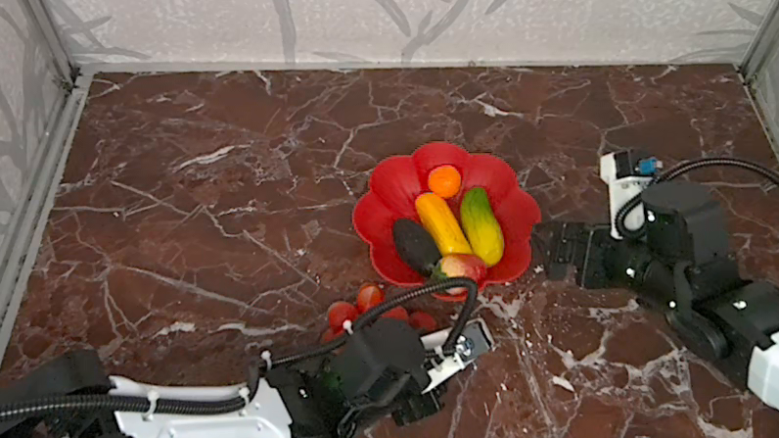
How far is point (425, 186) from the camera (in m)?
1.063
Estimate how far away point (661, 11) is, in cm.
120.8
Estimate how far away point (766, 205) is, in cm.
108.0
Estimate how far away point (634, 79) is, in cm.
123.5
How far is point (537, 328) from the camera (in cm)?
94.3
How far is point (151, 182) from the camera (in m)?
1.093
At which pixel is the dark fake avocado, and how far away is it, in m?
(415, 246), 0.969 m
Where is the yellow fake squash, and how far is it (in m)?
(449, 235), 0.980 m
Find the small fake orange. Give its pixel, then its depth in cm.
(444, 180), 104.5 cm
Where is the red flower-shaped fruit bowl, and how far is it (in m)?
(395, 183), 1.062 m
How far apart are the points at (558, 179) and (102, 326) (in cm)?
68.0
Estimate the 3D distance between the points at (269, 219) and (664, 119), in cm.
66.0
